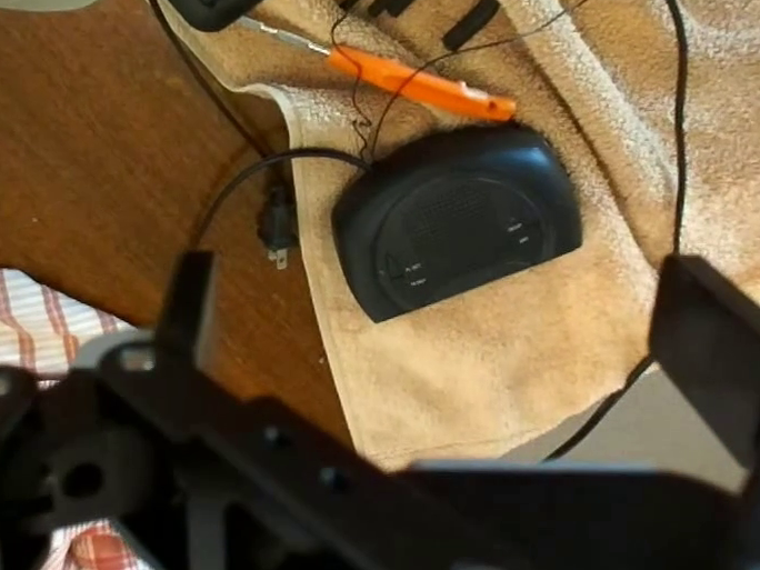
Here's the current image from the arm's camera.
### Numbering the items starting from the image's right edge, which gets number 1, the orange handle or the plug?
The orange handle.

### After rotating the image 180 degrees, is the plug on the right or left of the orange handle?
Right.

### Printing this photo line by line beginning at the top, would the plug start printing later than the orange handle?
Yes.

